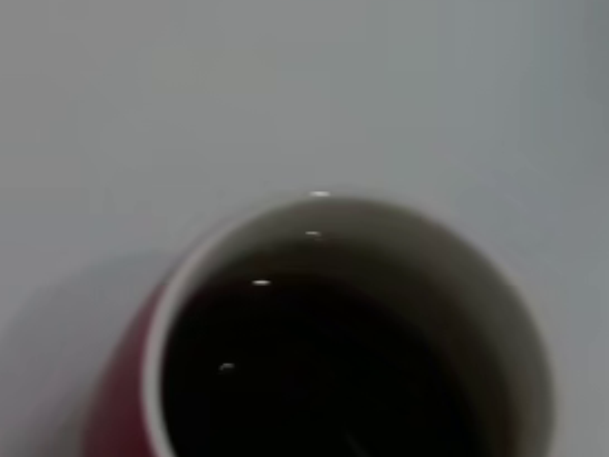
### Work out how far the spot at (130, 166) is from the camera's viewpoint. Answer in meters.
0.36 meters.

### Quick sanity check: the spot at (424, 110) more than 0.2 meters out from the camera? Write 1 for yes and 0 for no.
1

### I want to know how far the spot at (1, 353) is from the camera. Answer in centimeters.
About 33 centimeters from the camera.

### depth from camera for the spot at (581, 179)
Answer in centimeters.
Depth: 39 centimeters.

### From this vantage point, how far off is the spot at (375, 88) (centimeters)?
39 centimeters from the camera.

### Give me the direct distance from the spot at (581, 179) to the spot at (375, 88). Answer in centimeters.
Approximately 6 centimeters.

